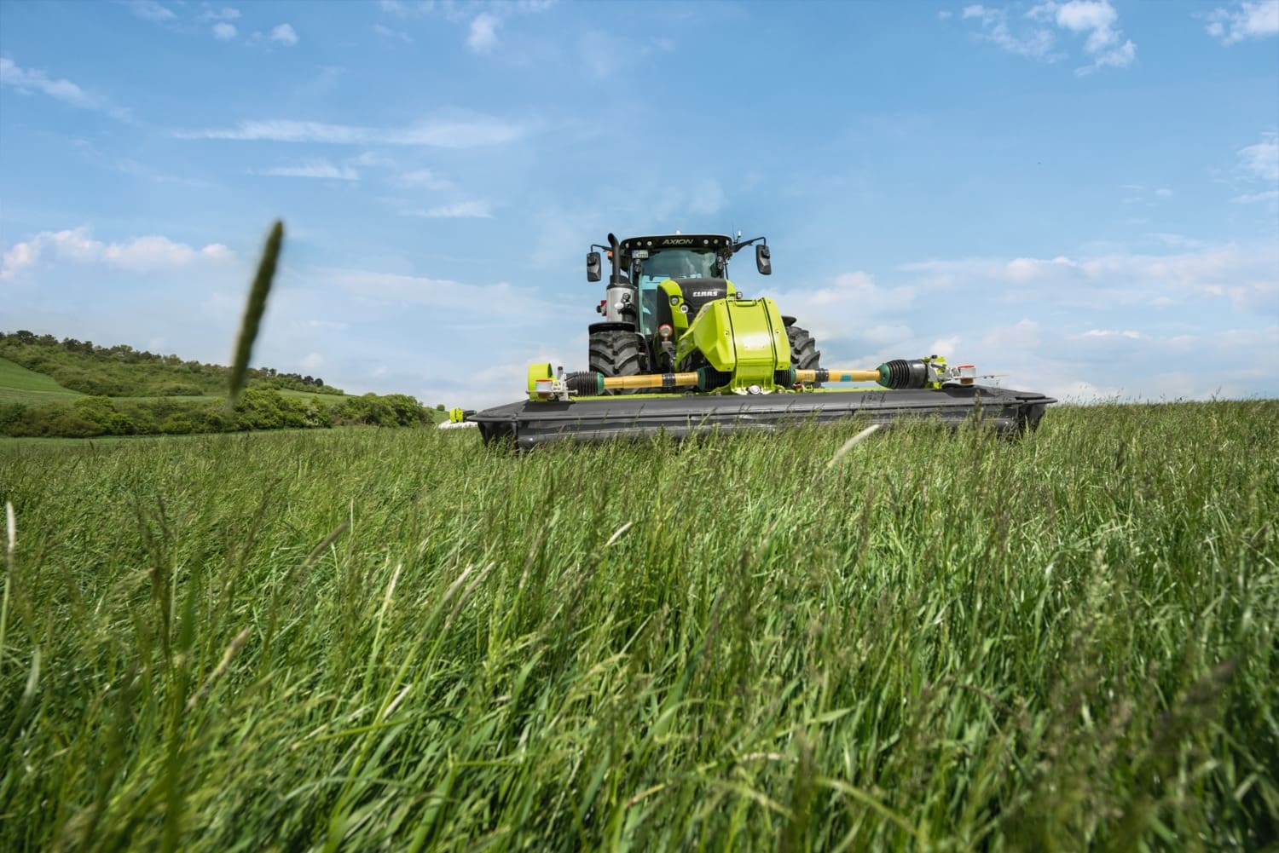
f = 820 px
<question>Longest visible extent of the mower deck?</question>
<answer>3.26 m</answer>
